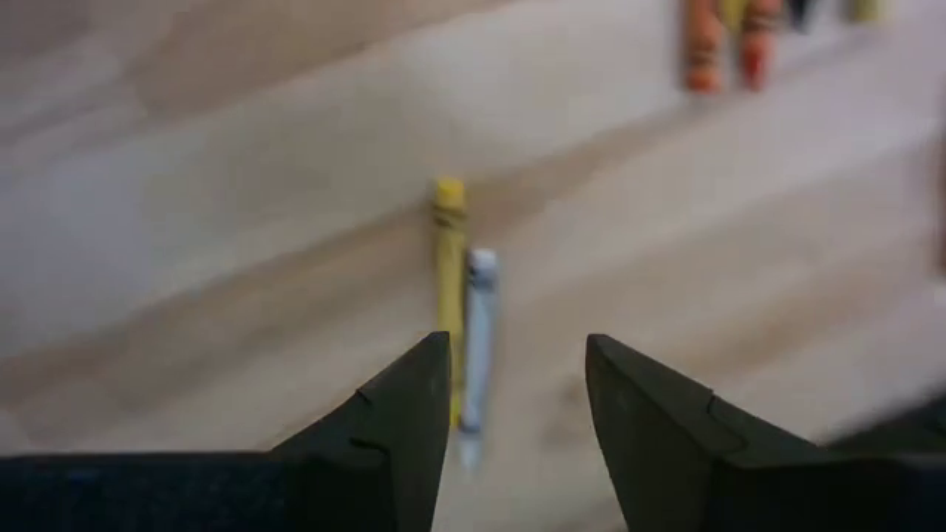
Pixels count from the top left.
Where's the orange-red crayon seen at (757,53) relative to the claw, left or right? right
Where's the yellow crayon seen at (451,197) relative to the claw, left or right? left
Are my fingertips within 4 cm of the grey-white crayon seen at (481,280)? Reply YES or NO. NO
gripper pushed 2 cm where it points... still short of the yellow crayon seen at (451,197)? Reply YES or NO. YES
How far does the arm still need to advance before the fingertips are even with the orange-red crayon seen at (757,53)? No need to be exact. ~0.07 m
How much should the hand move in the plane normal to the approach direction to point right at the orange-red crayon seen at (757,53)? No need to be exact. 0.08 m right; 0.07 m up
